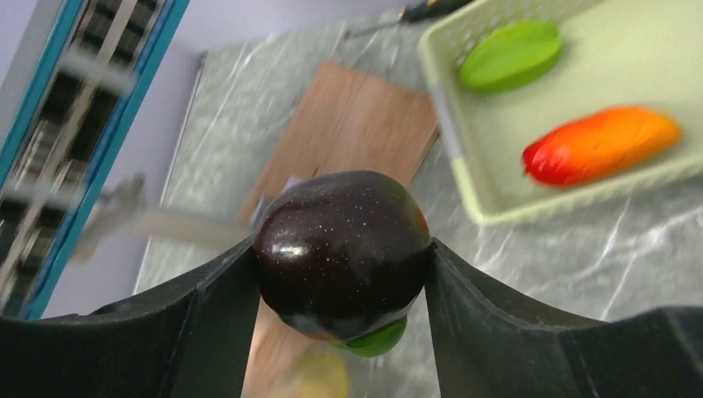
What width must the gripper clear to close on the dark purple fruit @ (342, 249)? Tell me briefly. The dark purple fruit @ (342, 249): about 6.0 cm.
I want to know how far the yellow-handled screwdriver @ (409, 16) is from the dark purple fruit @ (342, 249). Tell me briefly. About 44.0 cm, straight-line.
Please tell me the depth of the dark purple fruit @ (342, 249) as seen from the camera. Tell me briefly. The dark purple fruit @ (342, 249) sits about 10.8 cm away.
